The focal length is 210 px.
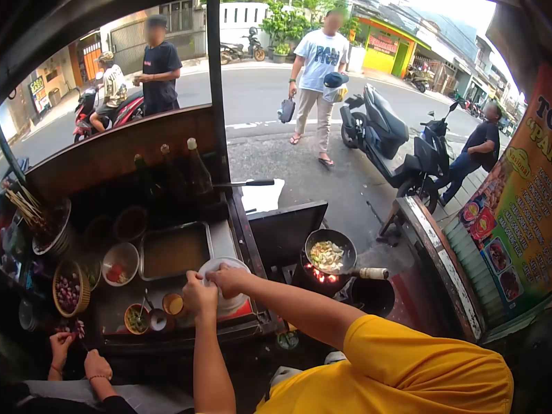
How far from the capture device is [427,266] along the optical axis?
1.468 metres

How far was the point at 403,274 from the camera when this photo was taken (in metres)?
1.477

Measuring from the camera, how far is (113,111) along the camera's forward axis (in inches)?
66.30

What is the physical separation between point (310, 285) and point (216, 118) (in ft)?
2.508

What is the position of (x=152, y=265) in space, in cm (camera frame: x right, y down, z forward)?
(-38.1, 17.9, 55.7)

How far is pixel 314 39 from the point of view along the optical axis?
1485 mm

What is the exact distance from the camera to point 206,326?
373mm

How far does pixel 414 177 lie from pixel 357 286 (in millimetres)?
1386

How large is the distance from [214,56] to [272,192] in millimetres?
1491

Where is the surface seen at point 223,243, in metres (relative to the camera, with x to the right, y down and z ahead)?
(-0.170, 0.120, 0.669)

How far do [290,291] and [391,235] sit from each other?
1727 mm

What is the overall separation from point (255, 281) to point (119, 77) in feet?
8.283

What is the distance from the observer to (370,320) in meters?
0.265

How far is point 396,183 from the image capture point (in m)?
1.978

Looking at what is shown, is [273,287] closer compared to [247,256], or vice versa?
[273,287]

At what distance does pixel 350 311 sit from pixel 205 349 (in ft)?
0.965

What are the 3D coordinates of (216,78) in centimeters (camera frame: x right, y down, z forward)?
(-14.9, -32.1, 44.1)

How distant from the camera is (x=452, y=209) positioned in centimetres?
198.2

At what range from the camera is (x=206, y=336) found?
36.0 centimetres
